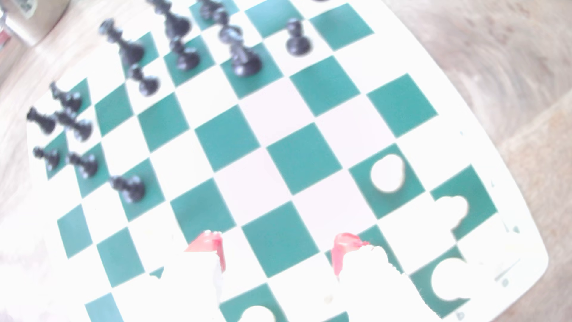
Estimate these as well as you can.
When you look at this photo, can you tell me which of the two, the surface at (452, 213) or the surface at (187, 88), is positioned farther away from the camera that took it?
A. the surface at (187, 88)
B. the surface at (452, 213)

A. the surface at (187, 88)

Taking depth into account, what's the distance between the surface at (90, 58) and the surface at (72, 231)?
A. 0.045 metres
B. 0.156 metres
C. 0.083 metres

B. 0.156 metres

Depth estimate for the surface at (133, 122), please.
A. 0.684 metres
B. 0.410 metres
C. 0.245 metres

C. 0.245 metres

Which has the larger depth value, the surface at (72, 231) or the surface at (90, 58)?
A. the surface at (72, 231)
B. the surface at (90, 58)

B. the surface at (90, 58)

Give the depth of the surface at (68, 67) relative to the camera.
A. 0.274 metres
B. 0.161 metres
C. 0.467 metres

A. 0.274 metres

